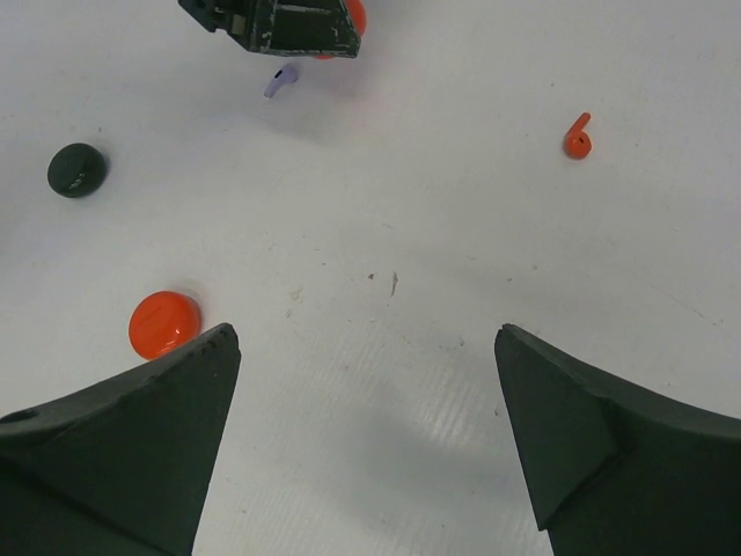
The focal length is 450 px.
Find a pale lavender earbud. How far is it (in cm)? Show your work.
Position in the image: (279, 78)
Edges: (264, 90), (296, 68)
Size in pixels = sqrt((296 - 264)^2 + (90 - 68)^2) = 39 px
Physical size ≈ 3.2 cm
Distance from the camera = focal length * physical size / size in pixels = 450 * 3.2 / 39 = 36.9 cm
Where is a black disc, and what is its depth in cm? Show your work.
Position in the image: (76, 168)
Edges: (52, 159), (101, 183)
Size in pixels = sqrt((101 - 52)^2 + (183 - 159)^2) = 55 px
Physical size ≈ 4.7 cm
Distance from the camera = focal length * physical size / size in pixels = 450 * 4.7 / 55 = 38.5 cm
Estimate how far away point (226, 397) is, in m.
0.136
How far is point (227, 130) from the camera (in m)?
0.366
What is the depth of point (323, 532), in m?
0.252
